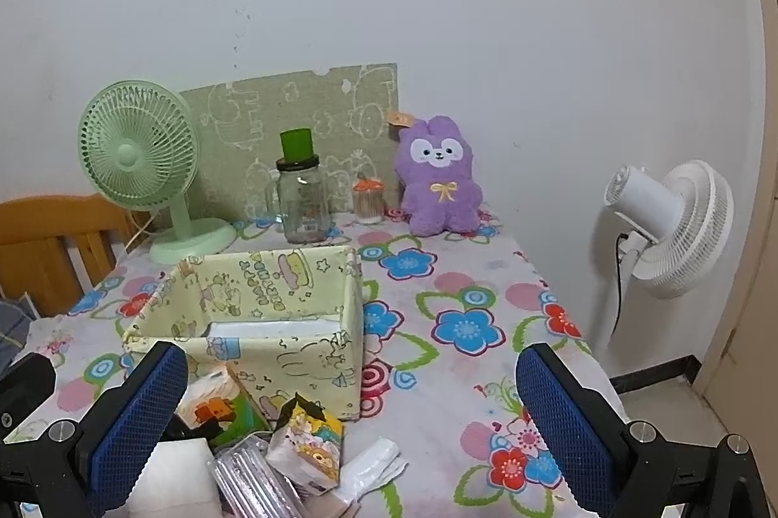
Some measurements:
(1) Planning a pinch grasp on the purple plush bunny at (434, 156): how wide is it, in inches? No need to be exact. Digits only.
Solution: 5
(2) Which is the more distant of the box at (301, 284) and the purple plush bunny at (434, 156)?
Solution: purple plush bunny
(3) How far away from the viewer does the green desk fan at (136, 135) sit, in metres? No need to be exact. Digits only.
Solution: 0.52
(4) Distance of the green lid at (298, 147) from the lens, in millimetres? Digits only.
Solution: 626
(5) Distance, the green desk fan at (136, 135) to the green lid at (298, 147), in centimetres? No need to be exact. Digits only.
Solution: 26
